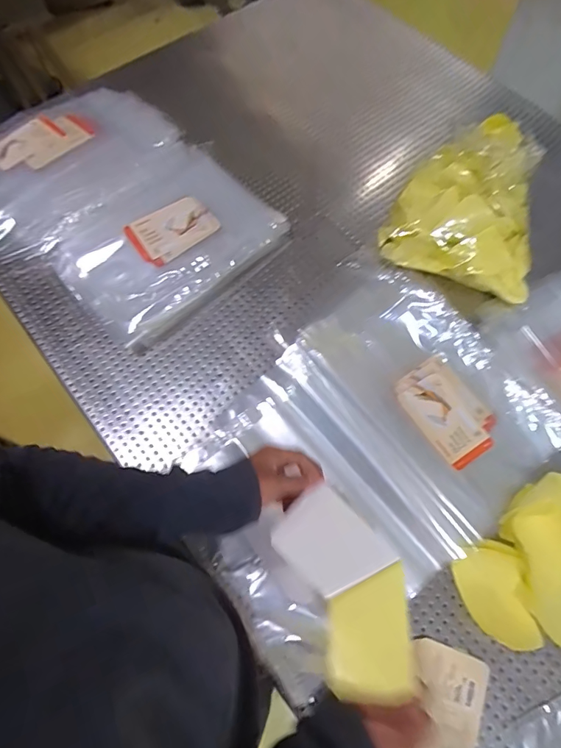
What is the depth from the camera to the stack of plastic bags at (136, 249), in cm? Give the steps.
Edge pixels: (83, 306), (241, 184)
True size across the line of sight ≈ 33.1 cm
Size in the image = sqrt((241 - 83)^2 + (306 - 184)^2) = 200 px
Focal length ≈ 430 px
Distance = focal length * true size / size in the image = 430 * 33.1 / 200 = 71.2 cm
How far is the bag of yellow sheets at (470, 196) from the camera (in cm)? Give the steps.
Edge pixels: (502, 113), (503, 302)
True size across the line of sight ≈ 31.6 cm
Size in the image = sqrt((503 - 502)^2 + (302 - 113)^2) = 189 px
Distance = focal length * true size / size in the image = 430 * 31.6 / 189 = 71.9 cm
